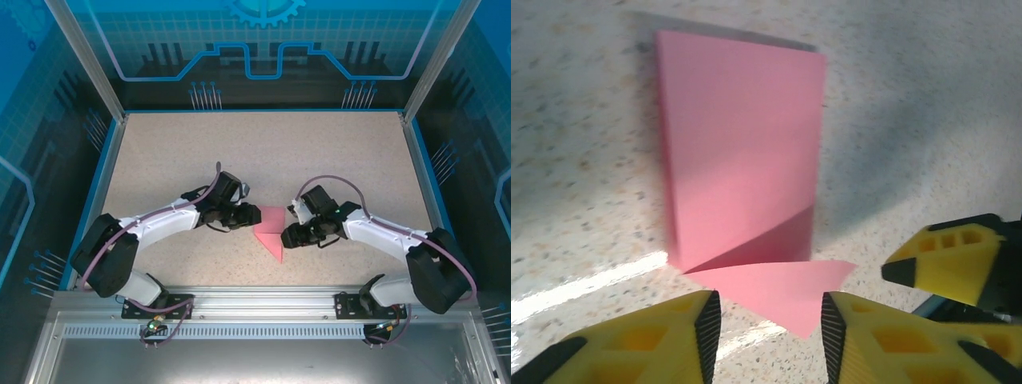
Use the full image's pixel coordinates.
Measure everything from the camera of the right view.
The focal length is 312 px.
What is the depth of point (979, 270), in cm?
17.5
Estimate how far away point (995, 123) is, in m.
0.366
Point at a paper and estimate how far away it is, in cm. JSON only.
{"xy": [742, 153], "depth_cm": 15.5}
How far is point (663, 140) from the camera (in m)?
0.137
